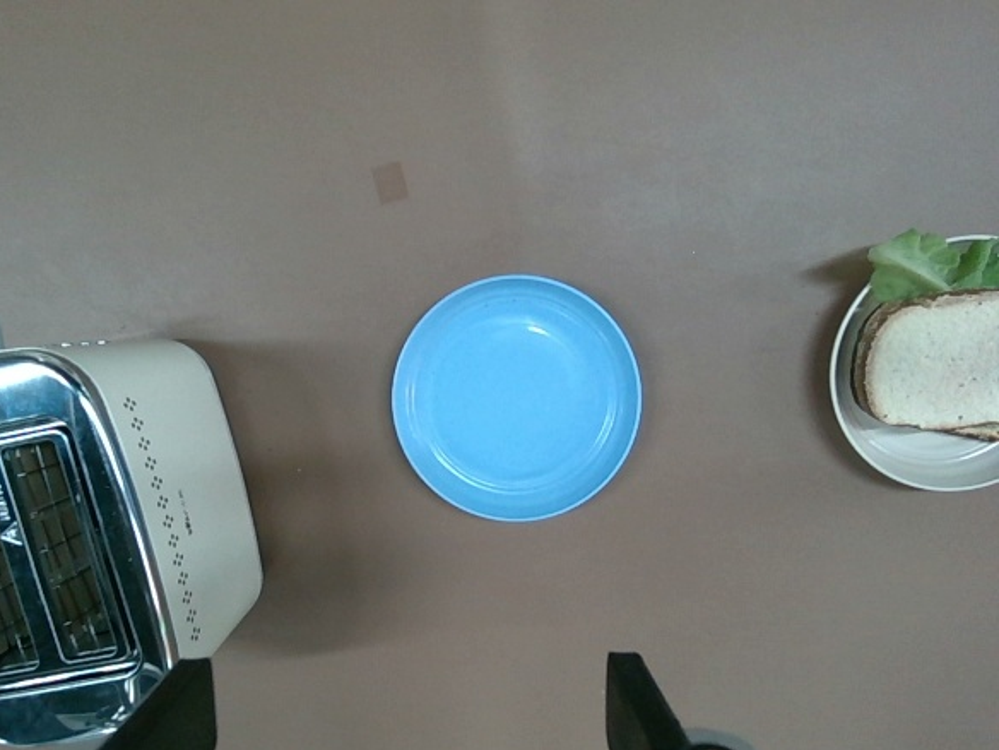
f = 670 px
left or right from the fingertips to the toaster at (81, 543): left
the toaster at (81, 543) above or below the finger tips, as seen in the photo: above
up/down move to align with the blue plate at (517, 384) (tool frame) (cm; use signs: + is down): -5.6
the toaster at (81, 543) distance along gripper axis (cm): 25.8
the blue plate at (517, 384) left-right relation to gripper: right
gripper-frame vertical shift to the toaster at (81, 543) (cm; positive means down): 4.2
